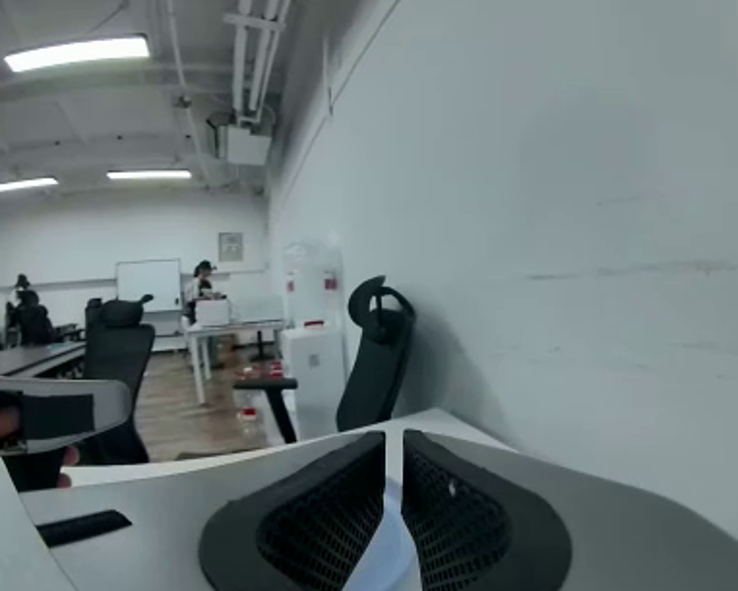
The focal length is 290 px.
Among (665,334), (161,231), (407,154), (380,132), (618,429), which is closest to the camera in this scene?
(665,334)

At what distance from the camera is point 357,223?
1.28 metres

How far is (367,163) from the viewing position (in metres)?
1.16

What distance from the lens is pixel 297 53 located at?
2372 mm

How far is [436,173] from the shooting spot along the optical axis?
2.447 feet

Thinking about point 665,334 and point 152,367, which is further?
point 152,367

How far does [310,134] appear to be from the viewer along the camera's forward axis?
6.782ft

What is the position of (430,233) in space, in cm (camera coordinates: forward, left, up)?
(78.5, -16.9, 17.1)

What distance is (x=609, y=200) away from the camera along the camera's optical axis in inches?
13.78

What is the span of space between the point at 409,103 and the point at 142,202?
555.8cm

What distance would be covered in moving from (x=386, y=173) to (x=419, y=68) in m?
0.37

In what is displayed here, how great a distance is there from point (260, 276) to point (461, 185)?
513.2 cm

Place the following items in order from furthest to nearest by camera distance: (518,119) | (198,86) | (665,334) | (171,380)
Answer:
(171,380), (198,86), (518,119), (665,334)

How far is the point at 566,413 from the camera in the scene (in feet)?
1.41

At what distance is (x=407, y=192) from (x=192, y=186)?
17.454ft

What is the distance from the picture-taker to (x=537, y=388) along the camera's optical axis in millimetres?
489

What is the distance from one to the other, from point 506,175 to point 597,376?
1.356ft

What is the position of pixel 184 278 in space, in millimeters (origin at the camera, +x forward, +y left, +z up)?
(4747, 3219, 301)

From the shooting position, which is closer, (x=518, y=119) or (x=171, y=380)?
(x=518, y=119)

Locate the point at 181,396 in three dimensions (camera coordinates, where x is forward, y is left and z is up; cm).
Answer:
(282.8, 203.5, -107.5)

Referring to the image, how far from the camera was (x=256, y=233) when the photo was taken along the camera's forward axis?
17.257 feet

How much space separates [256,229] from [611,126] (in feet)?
18.35
